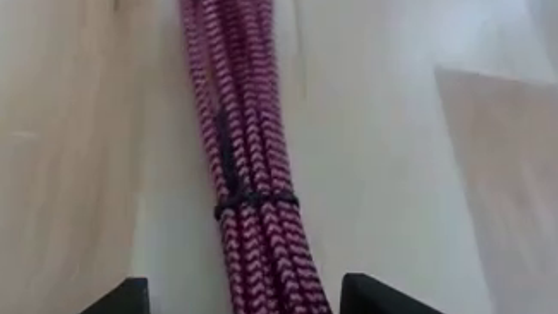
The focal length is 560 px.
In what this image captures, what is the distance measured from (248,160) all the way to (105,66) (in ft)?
0.171

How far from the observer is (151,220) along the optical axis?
4.72 inches

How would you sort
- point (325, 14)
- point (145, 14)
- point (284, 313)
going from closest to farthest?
point (284, 313) → point (145, 14) → point (325, 14)

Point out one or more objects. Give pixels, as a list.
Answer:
- red cable (253, 217)

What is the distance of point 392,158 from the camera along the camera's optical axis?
154 mm

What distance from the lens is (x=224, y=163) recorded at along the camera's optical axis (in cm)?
11.4

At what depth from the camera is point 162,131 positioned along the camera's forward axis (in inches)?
5.28

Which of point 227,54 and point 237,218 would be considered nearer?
point 237,218

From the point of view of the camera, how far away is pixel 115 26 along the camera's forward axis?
149 mm

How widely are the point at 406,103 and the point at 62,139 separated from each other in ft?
0.318

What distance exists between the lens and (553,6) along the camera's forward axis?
22.3cm

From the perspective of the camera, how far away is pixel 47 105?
0.127 m

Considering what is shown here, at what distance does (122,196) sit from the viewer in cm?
12.1

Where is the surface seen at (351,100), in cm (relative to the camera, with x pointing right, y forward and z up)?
(1.9, 16.2, 1.5)

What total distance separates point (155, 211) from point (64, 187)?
0.021 meters

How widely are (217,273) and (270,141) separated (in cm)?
3.0

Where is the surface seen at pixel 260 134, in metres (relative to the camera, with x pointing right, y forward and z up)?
(-0.004, 0.118, 0.005)

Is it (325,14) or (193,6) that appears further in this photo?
(325,14)
